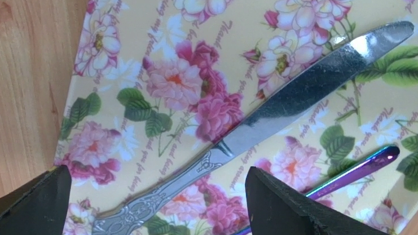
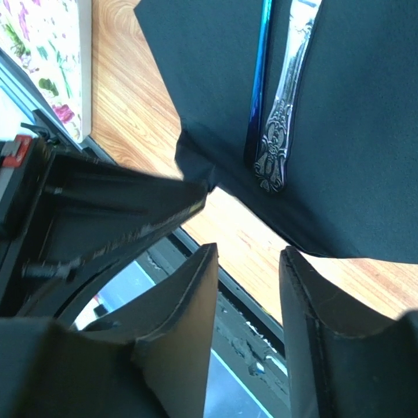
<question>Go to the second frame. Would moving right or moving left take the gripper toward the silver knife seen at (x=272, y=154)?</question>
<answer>right</answer>
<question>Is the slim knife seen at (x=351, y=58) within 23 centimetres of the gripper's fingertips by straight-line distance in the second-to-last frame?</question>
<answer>yes</answer>
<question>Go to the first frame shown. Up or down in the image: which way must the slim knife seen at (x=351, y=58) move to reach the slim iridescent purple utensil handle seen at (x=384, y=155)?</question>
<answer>down</answer>
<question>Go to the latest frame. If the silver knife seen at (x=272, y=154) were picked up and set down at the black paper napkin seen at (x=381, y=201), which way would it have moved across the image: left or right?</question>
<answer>right</answer>
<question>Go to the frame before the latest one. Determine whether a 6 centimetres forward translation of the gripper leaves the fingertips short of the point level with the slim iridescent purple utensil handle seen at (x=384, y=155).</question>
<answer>no</answer>
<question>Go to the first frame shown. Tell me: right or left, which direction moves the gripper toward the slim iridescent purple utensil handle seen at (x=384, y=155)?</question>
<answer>right</answer>
